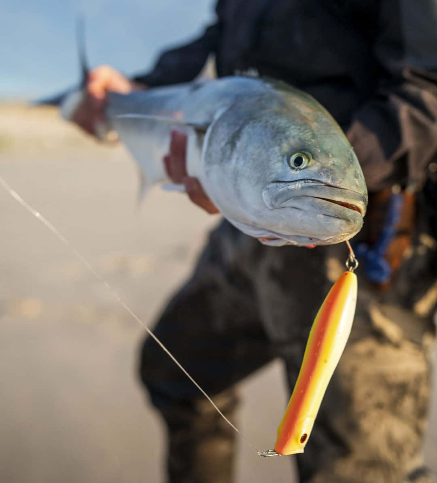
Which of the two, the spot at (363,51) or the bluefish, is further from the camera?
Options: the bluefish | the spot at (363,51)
the spot at (363,51)
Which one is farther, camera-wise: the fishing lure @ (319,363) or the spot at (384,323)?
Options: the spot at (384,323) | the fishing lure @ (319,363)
the spot at (384,323)
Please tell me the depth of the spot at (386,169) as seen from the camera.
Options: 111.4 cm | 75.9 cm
75.9 cm
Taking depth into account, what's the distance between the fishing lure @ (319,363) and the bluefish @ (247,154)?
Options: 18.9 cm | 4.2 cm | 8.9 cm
18.9 cm
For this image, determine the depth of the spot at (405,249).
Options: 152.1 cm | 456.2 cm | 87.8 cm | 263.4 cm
87.8 cm
